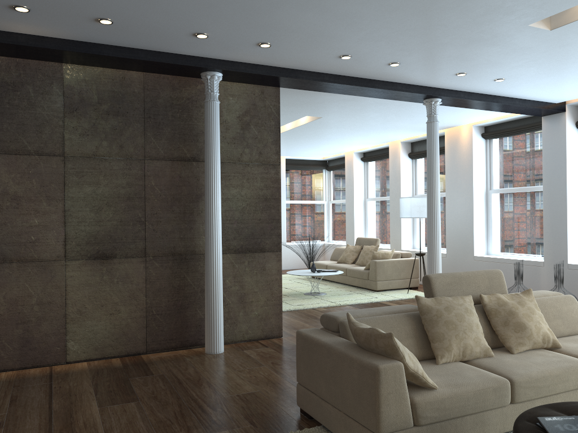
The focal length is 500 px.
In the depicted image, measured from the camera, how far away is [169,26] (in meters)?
4.17

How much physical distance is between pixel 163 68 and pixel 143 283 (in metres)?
2.19

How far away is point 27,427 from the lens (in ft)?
11.0

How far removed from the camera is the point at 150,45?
464 cm

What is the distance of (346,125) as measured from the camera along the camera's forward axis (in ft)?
28.7

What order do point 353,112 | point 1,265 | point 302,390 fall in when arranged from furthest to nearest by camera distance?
point 353,112 > point 1,265 > point 302,390

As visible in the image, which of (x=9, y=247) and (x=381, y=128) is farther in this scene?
(x=381, y=128)

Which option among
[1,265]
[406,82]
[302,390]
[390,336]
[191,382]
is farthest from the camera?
[406,82]

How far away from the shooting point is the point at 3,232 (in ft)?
15.1

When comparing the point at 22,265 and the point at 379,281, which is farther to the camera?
the point at 379,281

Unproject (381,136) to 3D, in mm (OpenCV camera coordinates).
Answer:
(1850, -1601, 10034)

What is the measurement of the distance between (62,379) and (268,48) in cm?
352

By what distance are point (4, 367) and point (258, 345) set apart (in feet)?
8.01

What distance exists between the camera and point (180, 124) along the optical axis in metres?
5.31

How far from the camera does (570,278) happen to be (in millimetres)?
7248

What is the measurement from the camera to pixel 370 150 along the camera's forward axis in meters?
12.1

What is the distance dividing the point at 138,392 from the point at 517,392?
2789 millimetres

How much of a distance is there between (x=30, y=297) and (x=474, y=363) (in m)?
3.91

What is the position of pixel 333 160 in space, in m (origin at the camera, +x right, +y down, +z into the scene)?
(1.23, -1.56, 13.88)

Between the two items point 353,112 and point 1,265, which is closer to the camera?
point 1,265

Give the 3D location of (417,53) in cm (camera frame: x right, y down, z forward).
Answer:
(126, -161, 493)

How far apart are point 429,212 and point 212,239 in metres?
2.91

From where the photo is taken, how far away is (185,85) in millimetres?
5329
